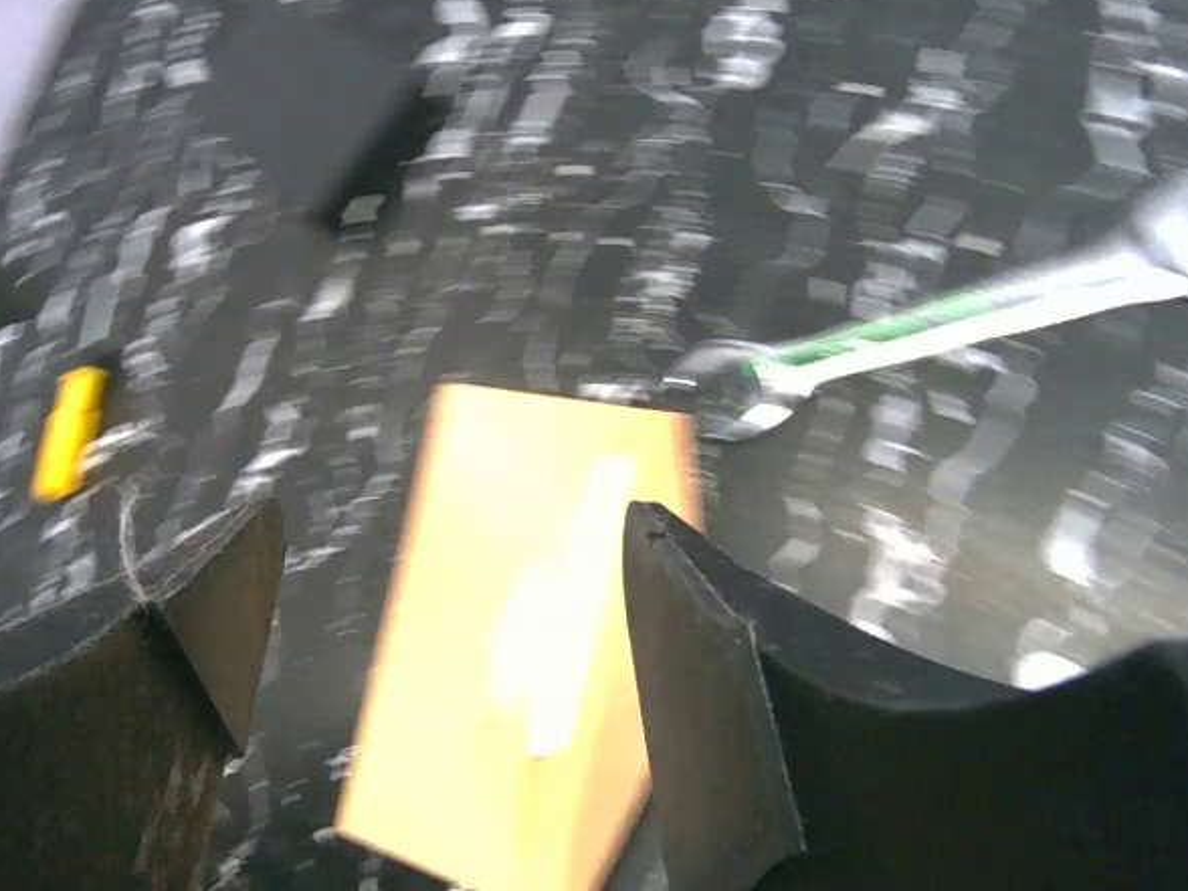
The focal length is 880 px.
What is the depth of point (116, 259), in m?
0.593
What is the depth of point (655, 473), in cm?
38.4
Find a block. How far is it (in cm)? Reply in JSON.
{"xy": [322, 108], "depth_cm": 50.5}
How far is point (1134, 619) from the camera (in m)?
0.297
